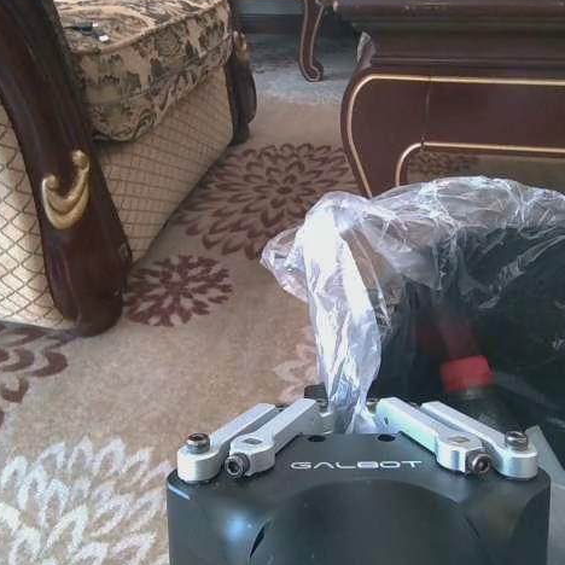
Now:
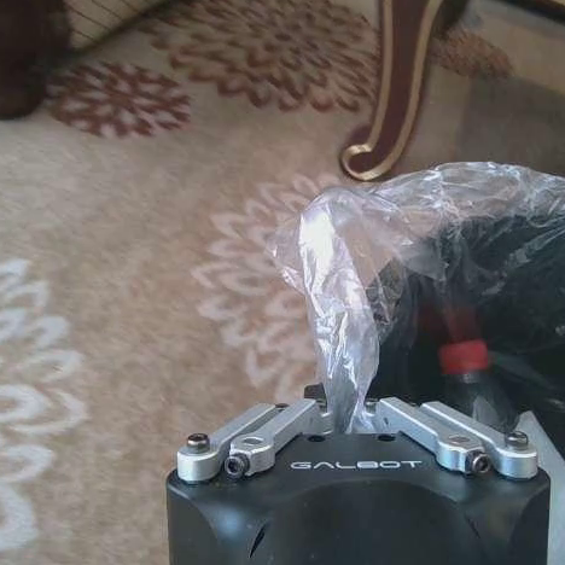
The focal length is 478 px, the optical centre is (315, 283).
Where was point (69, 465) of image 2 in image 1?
out of view
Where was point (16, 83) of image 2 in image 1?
[104, 307]
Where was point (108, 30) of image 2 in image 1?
[154, 237]
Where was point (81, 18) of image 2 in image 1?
[136, 240]
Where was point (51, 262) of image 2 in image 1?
[167, 443]
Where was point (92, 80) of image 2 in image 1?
[151, 279]
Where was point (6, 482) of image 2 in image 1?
out of view
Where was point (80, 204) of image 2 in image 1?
[173, 388]
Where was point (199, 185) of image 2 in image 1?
[257, 344]
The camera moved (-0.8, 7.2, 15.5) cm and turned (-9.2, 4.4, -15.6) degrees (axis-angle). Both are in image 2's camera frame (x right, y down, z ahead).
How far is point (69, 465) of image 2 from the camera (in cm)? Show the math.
Same point in image 1: out of view, so can't triangulate
Depth by eye ~ 40.7 cm
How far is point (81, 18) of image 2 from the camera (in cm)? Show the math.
Same point in image 1: (136, 240)
Lens distortion: small
With the camera's turn undone = (136, 240) rotated by (9.2, -4.4, 15.6) degrees = (116, 103)
Parallax in y = 103 - 18 = 85 px
Pixels from centre = 103 - 283 = -180 px
Depth = (focal length * move down - pixels from centre * move ahead) / parallax = (478 * 7.2 - (-180) * 15.5) / 85 = (3441.6 - (-2790)) / 85 = 6231.6 / 85 = 73.3 cm
